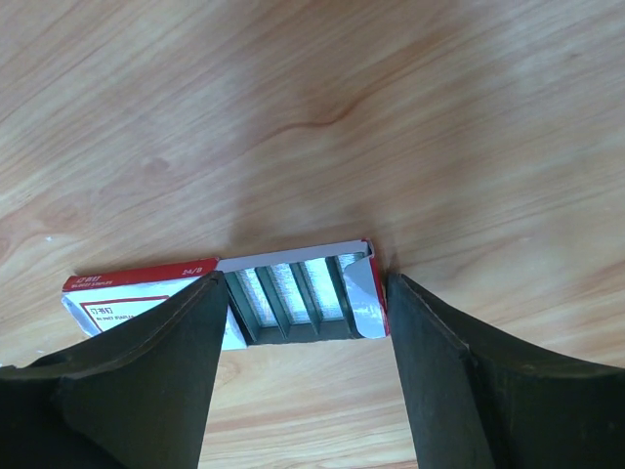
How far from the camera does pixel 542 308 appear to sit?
14.7 centimetres

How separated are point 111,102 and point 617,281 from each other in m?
0.17

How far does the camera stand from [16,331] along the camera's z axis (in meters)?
0.20

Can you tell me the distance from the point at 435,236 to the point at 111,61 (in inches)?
4.37

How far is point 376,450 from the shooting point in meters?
0.22

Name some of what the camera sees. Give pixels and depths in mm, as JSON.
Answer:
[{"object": "staple box", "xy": [140, 295], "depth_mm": 161}]

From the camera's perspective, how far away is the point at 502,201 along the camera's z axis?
126mm

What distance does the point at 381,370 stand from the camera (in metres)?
0.18

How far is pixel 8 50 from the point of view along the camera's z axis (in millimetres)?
121

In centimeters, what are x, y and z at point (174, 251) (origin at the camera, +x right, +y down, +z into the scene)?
(-5.2, 0.6, 15.7)

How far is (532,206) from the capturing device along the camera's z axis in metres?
0.13

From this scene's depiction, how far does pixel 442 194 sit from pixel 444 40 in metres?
0.04

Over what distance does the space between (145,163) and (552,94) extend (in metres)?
0.12

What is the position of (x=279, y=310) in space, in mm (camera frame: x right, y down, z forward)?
(-13, 29, 161)

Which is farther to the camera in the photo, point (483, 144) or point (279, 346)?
point (279, 346)

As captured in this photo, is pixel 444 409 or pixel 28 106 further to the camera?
pixel 28 106

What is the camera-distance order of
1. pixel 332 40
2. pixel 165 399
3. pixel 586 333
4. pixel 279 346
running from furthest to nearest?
pixel 279 346 > pixel 586 333 > pixel 332 40 > pixel 165 399

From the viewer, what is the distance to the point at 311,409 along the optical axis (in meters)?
0.20
